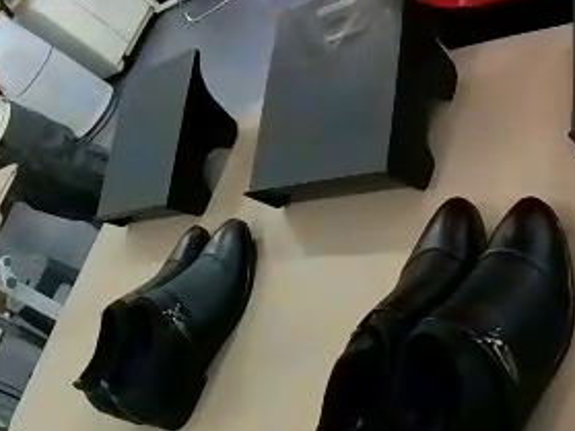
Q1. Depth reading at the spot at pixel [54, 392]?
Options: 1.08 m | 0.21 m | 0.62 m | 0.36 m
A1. 1.08 m

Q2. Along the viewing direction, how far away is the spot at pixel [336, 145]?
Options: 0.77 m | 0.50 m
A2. 0.77 m

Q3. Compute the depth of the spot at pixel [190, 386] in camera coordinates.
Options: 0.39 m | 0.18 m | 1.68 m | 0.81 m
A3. 0.81 m

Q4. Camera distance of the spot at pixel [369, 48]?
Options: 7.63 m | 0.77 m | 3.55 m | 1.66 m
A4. 0.77 m

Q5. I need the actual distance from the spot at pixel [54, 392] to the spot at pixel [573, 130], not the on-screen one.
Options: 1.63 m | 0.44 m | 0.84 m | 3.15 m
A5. 0.84 m

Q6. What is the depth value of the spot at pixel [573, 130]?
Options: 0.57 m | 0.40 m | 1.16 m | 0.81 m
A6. 0.57 m

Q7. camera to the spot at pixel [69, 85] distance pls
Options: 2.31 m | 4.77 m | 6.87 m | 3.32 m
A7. 4.77 m

